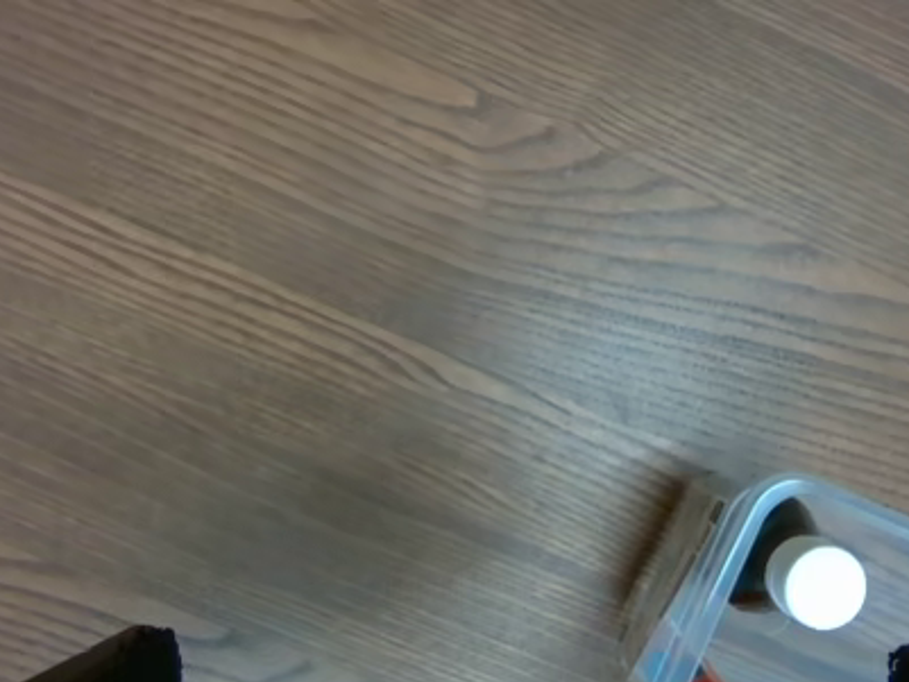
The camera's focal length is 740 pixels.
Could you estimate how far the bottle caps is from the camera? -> 256 millimetres
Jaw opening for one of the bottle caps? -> 35 millimetres
